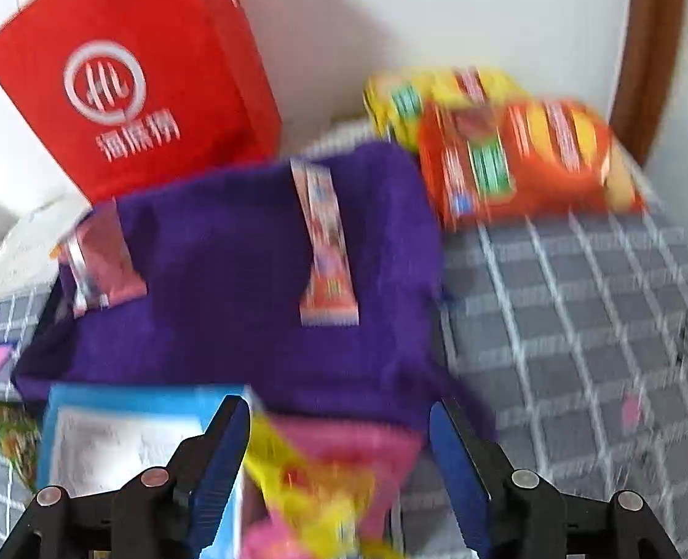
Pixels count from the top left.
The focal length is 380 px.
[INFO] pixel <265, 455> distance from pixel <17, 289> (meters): 0.438
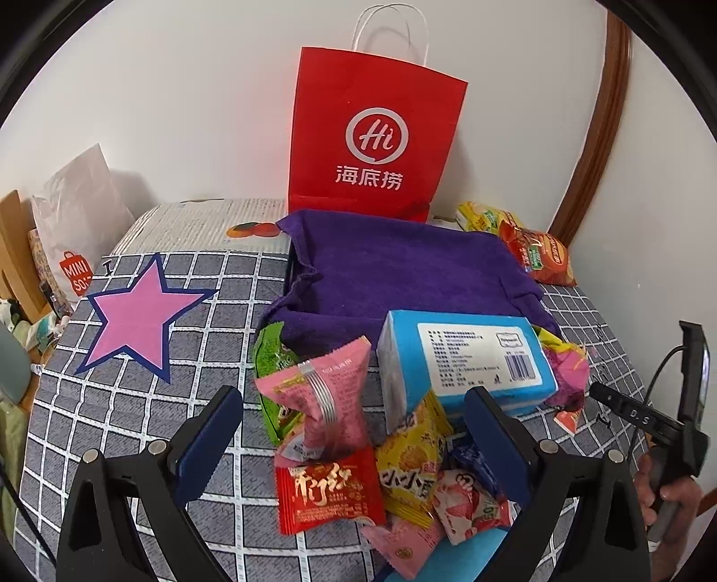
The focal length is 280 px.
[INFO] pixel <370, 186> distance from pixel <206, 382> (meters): 0.330
